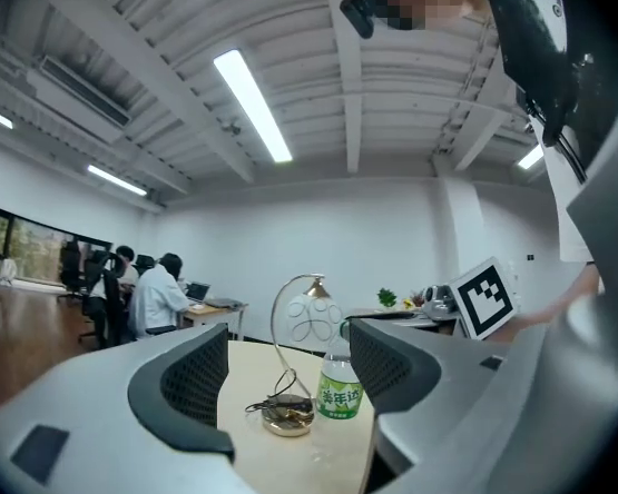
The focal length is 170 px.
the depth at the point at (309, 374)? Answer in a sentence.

The photo places the point at (309, 374) at a depth of 0.61 meters.

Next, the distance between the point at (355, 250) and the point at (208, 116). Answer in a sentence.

The Euclidean distance from the point at (355, 250) to the point at (208, 116) measures 2.64 meters.

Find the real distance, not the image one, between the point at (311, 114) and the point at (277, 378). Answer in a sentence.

The Euclidean distance from the point at (311, 114) to the point at (277, 378) measures 2.43 meters.

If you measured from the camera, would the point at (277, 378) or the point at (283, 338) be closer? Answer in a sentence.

Of the point at (277, 378) and the point at (283, 338), the camera is closer to the point at (277, 378).

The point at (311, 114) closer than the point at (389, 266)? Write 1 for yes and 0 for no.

1

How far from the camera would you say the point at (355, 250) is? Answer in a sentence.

From where the picture was taken, the point at (355, 250) is about 2.36 meters away.

